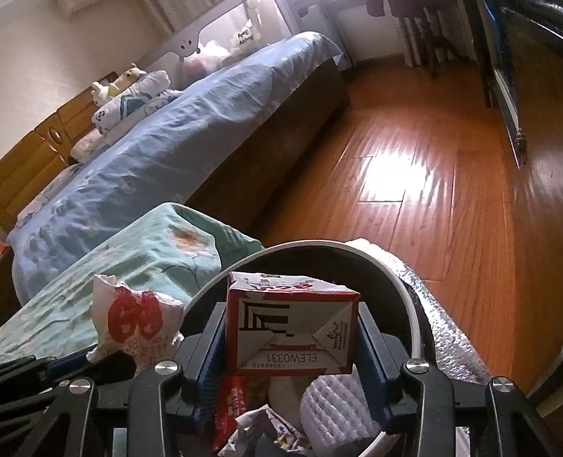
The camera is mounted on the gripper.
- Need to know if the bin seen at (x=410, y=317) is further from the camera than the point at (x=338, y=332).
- Yes.
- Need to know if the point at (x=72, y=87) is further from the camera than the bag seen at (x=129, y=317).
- Yes.
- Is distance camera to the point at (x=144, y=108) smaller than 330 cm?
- Yes.
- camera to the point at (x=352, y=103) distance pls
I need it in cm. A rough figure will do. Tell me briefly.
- Looking through the camera, the point at (x=352, y=103) is about 168 cm away.
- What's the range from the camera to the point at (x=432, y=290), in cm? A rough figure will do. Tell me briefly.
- Measured from the camera, the point at (x=432, y=290) is 65 cm away.
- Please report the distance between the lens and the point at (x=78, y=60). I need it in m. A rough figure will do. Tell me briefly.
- From the viewpoint of this photo, the point at (x=78, y=60) is 2.07 m away.
